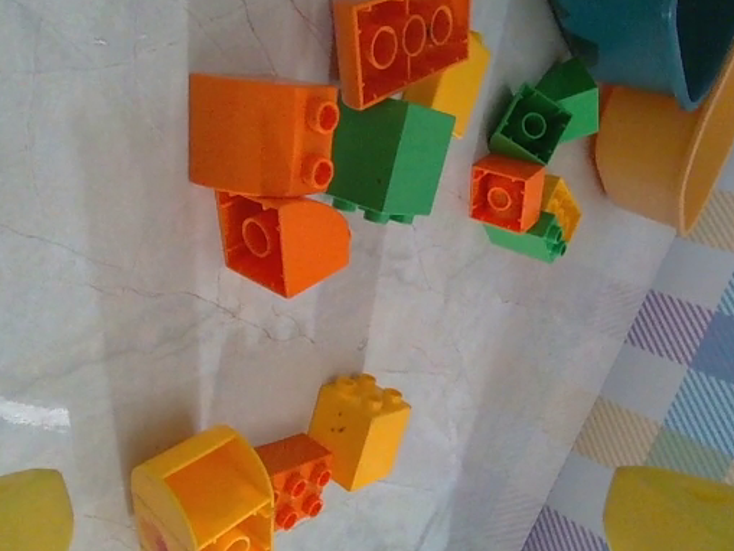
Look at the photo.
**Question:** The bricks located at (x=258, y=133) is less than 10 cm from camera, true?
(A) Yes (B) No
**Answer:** B

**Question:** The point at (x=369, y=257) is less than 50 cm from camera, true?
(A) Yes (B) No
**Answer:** A

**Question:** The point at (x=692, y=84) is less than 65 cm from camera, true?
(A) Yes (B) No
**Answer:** A

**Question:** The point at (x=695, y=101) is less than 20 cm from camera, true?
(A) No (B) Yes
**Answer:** A

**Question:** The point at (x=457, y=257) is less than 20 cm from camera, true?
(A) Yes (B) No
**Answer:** B

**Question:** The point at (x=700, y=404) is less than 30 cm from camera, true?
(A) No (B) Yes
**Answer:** A

